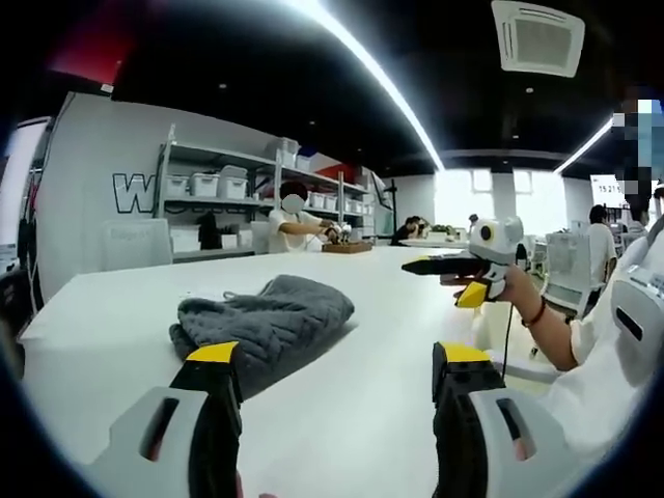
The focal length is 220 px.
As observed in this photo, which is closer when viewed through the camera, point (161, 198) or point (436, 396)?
point (436, 396)

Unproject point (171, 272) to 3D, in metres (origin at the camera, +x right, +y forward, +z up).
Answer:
(-0.659, 0.696, -0.090)

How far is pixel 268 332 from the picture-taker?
222mm

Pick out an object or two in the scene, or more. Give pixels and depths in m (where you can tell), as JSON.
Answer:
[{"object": "big white worktop", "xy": [125, 311]}, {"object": "soft grey folded towel", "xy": [265, 324], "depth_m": 0.235}]

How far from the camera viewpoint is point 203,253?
2.066 meters

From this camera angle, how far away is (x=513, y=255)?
0.855 feet

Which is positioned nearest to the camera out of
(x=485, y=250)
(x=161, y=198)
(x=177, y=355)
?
(x=177, y=355)

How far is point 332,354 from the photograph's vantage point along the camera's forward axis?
0.881 feet

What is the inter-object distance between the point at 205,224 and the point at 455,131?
446.1 centimetres

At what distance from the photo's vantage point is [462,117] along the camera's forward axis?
2.828 meters

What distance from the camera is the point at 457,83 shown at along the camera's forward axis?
197.7 cm

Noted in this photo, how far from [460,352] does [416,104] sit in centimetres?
363.0

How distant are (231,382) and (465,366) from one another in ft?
0.331

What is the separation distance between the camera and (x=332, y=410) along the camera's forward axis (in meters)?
0.163

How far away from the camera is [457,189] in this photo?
15.199 ft

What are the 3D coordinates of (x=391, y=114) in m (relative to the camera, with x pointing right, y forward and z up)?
(0.900, 3.014, 2.204)

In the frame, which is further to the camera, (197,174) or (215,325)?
(197,174)

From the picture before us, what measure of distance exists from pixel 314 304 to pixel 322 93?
3.071 metres
